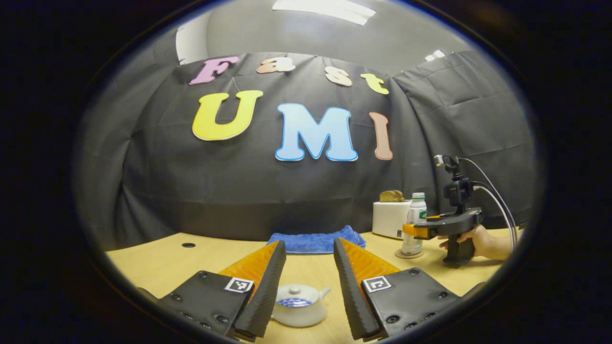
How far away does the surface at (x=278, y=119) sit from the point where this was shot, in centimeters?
approx. 67.5 cm
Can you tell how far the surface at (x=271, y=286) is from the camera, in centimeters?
approx. 7.7 cm
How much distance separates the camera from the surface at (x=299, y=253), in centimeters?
approx. 46.8 cm
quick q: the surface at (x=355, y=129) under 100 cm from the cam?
yes
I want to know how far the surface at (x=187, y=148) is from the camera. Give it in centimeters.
approx. 56.6 cm
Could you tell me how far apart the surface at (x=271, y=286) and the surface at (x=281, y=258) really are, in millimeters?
approx. 50 mm
